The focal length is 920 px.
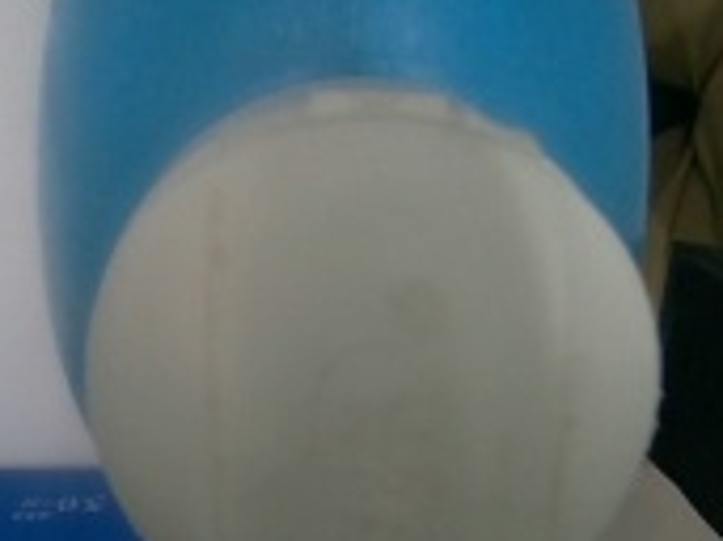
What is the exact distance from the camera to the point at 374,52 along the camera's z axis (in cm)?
6.8

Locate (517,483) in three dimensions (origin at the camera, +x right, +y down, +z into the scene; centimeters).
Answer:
(0.9, 1.4, 6.3)

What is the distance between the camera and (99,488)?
35.2 cm

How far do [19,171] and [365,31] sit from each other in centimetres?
28.7

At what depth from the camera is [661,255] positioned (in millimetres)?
501

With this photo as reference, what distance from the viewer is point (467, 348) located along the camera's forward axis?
0.197 feet

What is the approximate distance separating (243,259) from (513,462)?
0.022 meters

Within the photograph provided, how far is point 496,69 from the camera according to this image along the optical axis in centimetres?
7.2

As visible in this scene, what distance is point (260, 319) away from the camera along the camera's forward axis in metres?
0.058

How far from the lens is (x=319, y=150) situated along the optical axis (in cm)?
6.0

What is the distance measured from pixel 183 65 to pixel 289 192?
0.68 inches

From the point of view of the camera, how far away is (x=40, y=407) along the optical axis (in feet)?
1.160

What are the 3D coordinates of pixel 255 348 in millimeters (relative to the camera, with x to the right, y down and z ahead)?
(-7, 5, 59)

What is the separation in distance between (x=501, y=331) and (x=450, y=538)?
14mm

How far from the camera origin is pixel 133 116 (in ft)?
0.233

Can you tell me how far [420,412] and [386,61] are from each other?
2.6cm

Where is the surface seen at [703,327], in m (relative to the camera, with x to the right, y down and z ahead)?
(0.032, 0.005, 0.098)
